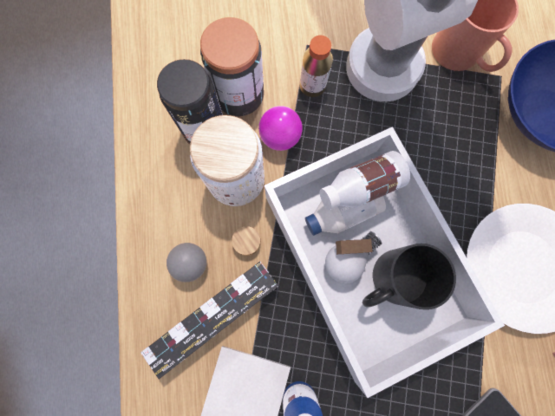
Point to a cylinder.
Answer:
[246,241]

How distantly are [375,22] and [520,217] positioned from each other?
0.363 m

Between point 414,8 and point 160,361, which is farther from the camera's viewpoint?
point 160,361

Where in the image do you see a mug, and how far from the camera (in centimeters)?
(476, 41), 55.7 centimeters

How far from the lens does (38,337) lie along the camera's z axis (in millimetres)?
1259

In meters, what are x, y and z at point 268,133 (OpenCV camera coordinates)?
(-0.013, -0.110, 0.551)

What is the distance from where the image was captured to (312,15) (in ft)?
2.146

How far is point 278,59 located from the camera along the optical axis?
638 millimetres

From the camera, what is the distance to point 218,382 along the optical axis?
53.1 centimetres

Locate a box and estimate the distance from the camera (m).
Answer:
[209, 320], 0.517 m

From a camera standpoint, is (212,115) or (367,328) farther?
(367,328)

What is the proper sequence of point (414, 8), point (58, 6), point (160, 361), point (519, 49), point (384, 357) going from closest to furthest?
point (414, 8) < point (160, 361) < point (384, 357) < point (519, 49) < point (58, 6)

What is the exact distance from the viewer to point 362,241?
1.674 feet

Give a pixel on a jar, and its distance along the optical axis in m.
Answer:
(187, 95), 0.462 m

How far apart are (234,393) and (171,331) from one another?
12.6 centimetres

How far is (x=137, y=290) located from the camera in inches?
22.22

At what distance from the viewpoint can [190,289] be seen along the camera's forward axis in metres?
0.565

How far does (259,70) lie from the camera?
1.720 ft

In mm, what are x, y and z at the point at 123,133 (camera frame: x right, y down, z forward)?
(-250, -122, 611)

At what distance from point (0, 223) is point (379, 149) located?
1.365m

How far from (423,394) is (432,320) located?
105 mm
